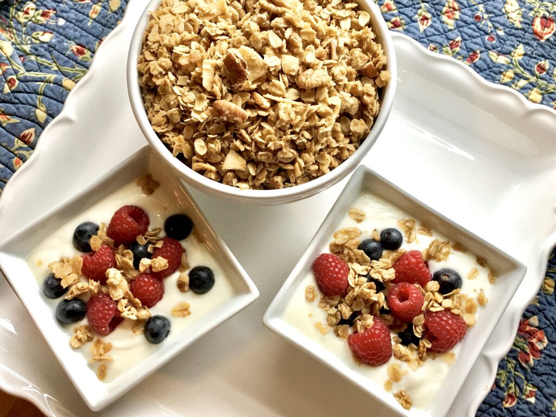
If you stretched a string from the chopped nut piece at column 230, row 112 straight to the point at column 256, row 26, how long would it be?
Options: 8 cm | 4 cm
4 cm
If you stretched a string from the point at column 73, row 304 straight to the red raspberry at column 372, row 343, how long would it be?
Options: 15 cm | 22 cm | 7 cm | 11 cm
15 cm
If you stretched a string from the point at column 136, row 64 straight to the point at column 322, row 314, how long would it be?
Options: 64 cm | 16 cm | 8 cm | 32 cm
16 cm
depth of the chopped nut piece at column 230, row 112
Options: 22 cm | 13 cm | 37 cm
37 cm
i need the depth for the point at column 73, row 304
Options: 97 cm | 64 cm | 42 cm
42 cm
